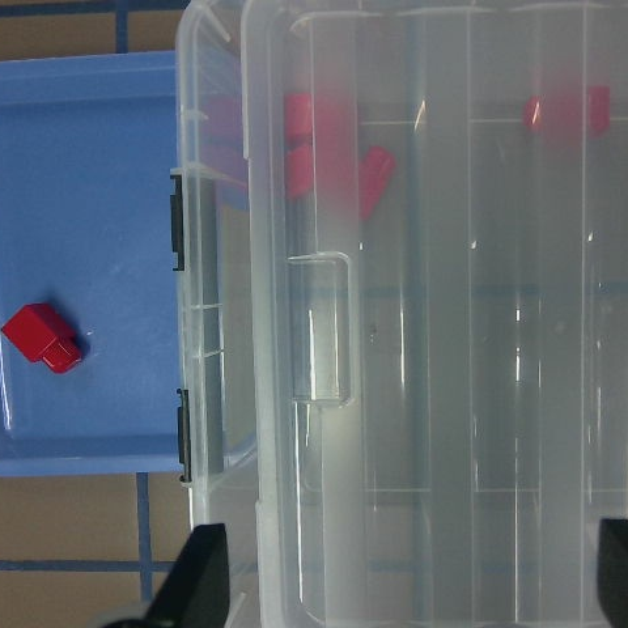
**Question:** hmm, the red block... left of my hand or right?
**Answer:** Left, judging by the image.

**Question:** Tell me the up/down offset of the red block relative to the end effector's line of sight in the wrist image.
**Answer:** A correction of 0.6 cm up.

**Question:** what depth is the red block at
**Answer:** It's roughly 47.9 cm from the lens.

